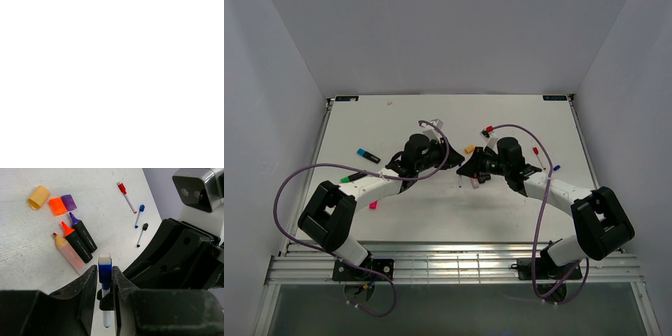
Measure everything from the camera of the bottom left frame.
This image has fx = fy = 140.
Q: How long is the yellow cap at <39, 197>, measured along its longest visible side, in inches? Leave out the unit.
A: 1.8
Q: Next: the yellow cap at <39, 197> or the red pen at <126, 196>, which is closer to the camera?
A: yellow cap
